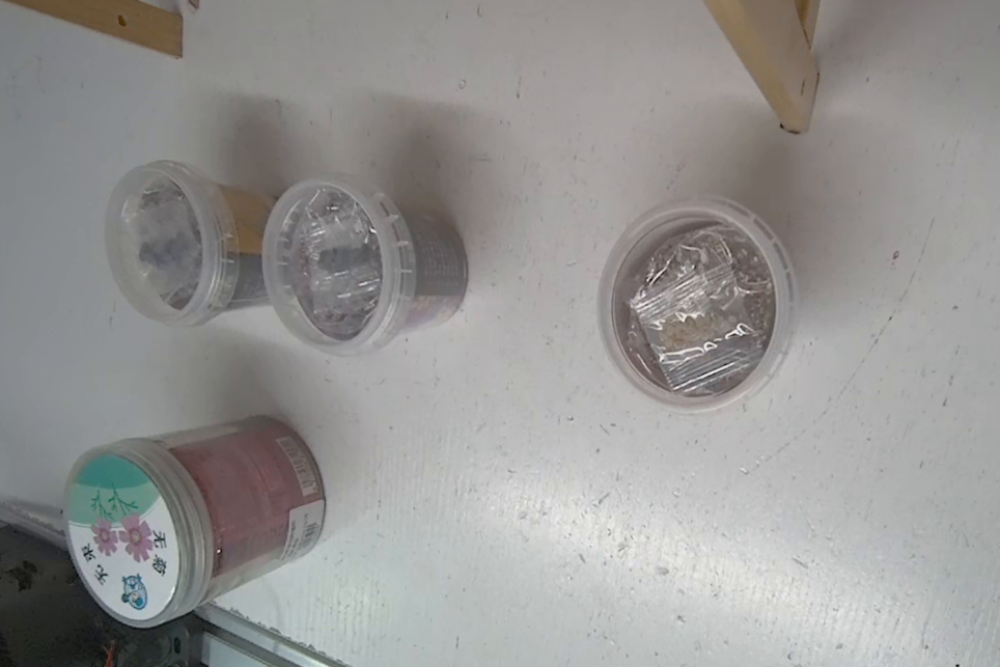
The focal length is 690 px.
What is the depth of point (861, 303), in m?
0.27
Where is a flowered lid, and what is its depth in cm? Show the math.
Pixel: (118, 512)
Opposite edges: (103, 453), (141, 622)
Apparent size = sqrt((141 - 103)**2 + (622 - 453)**2) = 173 px
Actual size ~ 7.5 cm
Depth = focal length * actual size / apparent size = 690 * 7.5 / 173 = 29.9 cm
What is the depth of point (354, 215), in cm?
28.3
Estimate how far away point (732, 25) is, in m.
0.16
